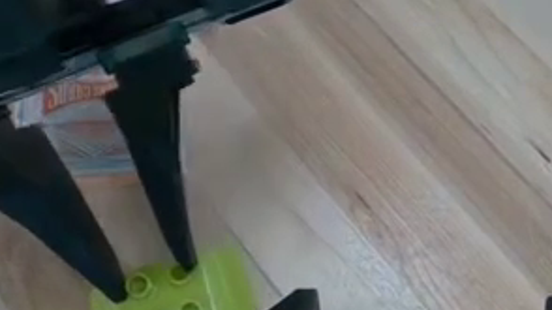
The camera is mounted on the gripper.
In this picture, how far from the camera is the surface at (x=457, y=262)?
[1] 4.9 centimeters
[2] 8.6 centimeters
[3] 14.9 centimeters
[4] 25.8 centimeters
4
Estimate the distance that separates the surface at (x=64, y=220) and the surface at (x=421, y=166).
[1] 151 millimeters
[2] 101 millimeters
1
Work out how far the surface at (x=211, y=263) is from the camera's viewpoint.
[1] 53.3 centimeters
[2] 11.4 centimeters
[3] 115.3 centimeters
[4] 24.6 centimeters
4
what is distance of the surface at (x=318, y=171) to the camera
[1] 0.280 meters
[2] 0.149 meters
1
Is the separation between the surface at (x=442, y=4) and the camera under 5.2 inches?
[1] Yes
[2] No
2
